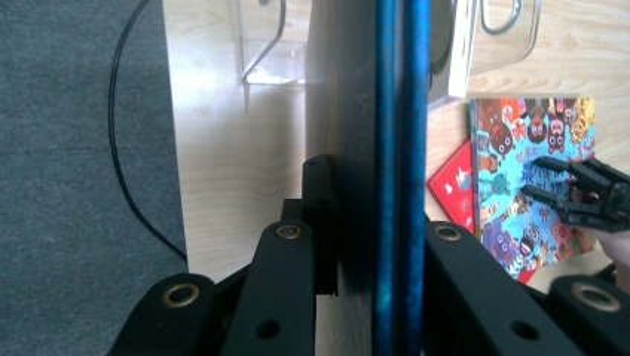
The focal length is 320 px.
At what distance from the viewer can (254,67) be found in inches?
13.27

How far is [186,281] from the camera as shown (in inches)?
2.46

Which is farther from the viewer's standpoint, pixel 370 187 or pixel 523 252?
pixel 523 252

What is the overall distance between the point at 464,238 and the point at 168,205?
0.949 meters

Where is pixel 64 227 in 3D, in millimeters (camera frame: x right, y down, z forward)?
(-642, 128, 819)

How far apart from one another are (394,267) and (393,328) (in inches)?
0.47

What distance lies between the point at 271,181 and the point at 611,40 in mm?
665

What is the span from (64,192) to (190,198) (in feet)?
2.355

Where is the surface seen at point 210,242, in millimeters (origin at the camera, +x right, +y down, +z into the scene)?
(-107, 66, 327)

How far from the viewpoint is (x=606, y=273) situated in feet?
1.799

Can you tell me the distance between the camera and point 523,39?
0.295 metres

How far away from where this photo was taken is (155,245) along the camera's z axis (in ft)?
2.952

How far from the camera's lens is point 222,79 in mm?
325

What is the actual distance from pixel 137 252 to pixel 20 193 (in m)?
0.304

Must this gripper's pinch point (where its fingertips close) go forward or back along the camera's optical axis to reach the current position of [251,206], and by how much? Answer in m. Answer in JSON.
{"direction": "forward", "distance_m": 0.230}

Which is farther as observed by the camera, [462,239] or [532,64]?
[532,64]

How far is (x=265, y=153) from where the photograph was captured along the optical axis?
344 mm

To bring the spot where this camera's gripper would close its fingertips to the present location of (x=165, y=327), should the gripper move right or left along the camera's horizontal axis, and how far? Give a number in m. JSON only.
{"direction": "left", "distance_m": 0.034}

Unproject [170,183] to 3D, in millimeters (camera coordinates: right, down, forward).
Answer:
(-409, 15, 907)

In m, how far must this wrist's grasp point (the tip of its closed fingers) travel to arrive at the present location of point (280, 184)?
0.245

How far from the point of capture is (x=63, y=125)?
810 millimetres

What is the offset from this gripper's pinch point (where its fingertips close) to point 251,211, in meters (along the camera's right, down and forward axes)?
(-0.077, 0.033, 0.230)

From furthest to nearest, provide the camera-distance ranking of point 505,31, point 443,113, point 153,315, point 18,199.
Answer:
1. point 18,199
2. point 443,113
3. point 505,31
4. point 153,315

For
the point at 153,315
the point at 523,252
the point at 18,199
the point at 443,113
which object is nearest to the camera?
the point at 153,315

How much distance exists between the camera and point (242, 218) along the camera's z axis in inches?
13.33

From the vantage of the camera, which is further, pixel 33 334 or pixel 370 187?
pixel 33 334

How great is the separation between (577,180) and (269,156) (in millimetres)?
474
